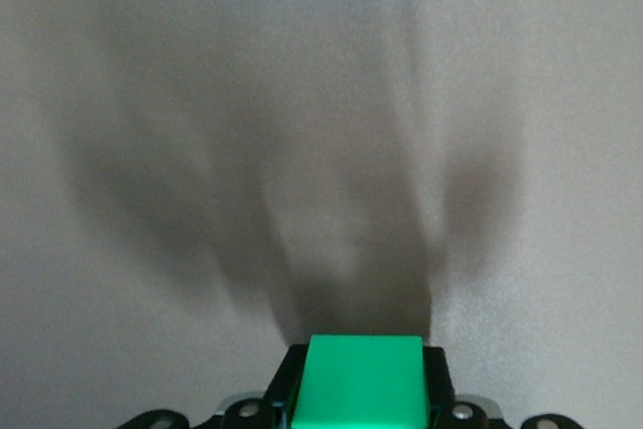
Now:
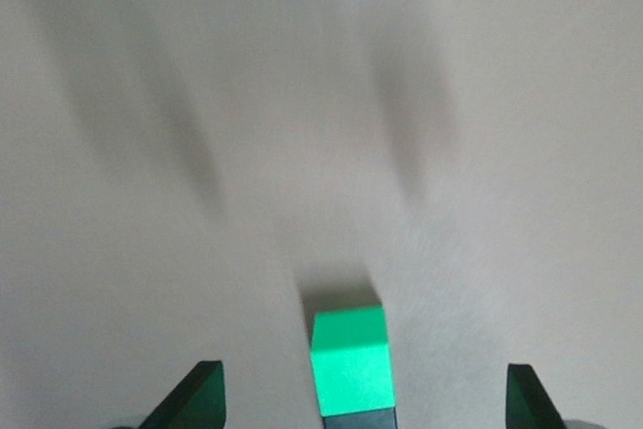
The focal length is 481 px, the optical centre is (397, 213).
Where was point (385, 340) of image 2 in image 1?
moved
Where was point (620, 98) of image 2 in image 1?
out of view
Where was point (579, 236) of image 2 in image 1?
out of view
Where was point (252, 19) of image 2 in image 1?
out of view
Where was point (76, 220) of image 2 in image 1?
[69, 153]
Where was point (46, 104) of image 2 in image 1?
out of view
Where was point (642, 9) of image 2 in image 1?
out of view
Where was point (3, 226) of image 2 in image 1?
out of view
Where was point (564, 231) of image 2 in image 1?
out of view
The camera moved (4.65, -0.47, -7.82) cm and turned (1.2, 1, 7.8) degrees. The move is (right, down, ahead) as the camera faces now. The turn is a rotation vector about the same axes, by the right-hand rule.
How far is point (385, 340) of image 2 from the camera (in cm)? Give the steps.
Match in image 1: it moved, so can't triangulate
Depth by eye: about 19.8 cm
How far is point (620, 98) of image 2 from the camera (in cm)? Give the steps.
Match in image 1: out of view, so can't triangulate
Depth by eye: about 21.1 cm
